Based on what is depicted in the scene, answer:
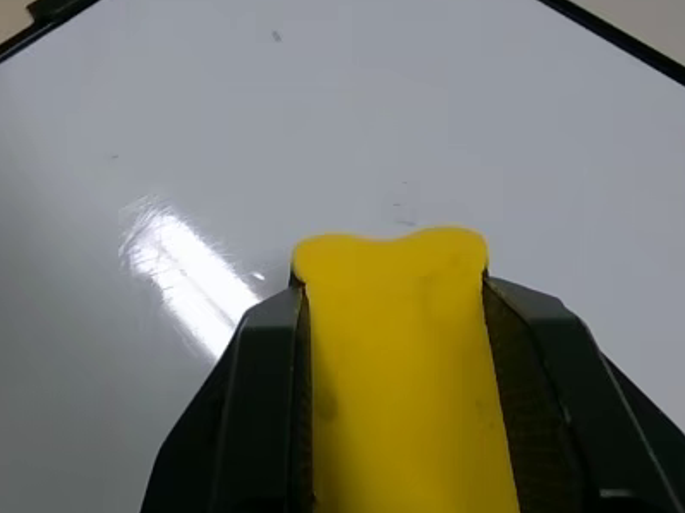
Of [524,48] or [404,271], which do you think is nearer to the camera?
[404,271]

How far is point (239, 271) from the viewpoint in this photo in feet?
0.44

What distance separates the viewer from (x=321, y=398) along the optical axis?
95 millimetres

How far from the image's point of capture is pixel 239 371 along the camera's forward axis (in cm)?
7.5

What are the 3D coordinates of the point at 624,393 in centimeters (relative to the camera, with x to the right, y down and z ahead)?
(3.0, 1.5, 7.3)

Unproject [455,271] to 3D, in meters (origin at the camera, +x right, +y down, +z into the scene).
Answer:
(0.018, 0.002, 0.106)

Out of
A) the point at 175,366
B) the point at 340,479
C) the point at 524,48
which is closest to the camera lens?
the point at 340,479

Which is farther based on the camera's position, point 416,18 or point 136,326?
point 416,18

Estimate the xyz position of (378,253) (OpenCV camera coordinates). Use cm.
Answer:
(0.6, -0.1, 10.7)

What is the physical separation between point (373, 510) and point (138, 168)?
0.297ft

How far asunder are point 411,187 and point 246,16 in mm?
63

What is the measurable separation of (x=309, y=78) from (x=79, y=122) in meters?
0.05

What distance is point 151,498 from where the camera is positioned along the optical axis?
0.207 feet

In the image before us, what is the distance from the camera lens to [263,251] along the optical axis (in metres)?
0.14

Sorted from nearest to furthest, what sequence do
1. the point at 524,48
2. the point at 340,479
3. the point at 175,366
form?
the point at 340,479 → the point at 175,366 → the point at 524,48

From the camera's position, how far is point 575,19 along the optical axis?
6.49 inches

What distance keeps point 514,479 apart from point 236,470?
0.04 m

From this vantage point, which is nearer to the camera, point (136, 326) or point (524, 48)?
point (136, 326)

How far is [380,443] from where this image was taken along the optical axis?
9.2 centimetres

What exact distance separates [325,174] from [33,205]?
0.203ft

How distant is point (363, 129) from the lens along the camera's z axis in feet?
0.49

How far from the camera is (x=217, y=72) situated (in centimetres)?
15.7
